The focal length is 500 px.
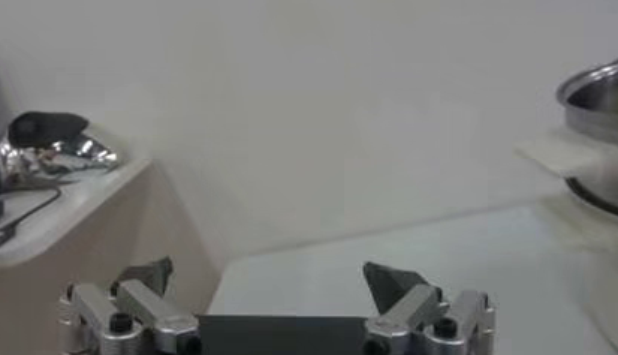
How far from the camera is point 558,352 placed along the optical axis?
1.564 ft

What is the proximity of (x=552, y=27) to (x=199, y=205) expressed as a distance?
581 millimetres

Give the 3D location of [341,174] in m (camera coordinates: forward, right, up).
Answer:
(0.778, 0.048, 0.005)

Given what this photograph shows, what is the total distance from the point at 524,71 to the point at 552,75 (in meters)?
0.038

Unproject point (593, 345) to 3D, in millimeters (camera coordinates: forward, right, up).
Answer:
(475, 249, -147)

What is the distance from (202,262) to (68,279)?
27.0 centimetres

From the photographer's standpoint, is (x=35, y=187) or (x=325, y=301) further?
(x=35, y=187)

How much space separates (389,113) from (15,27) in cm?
62.6

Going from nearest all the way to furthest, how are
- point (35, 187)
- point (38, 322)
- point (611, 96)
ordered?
point (611, 96), point (35, 187), point (38, 322)

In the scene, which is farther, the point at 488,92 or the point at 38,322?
the point at 38,322

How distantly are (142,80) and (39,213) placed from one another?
11.33 inches

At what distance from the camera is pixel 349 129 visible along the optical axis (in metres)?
0.759

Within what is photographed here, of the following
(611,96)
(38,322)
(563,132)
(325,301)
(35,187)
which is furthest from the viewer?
(38,322)

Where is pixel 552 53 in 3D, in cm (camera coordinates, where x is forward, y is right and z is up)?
(71.3, 33.2, 17.1)

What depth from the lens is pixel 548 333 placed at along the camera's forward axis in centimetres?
50.2

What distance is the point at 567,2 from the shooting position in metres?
0.695

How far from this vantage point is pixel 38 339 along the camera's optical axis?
91.6 centimetres

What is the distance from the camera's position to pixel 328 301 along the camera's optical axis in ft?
2.091

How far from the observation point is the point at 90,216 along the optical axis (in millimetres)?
839

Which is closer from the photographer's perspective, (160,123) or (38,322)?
(160,123)

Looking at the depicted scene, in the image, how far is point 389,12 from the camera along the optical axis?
0.711 metres

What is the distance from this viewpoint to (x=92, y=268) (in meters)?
0.866

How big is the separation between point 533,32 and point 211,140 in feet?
1.604
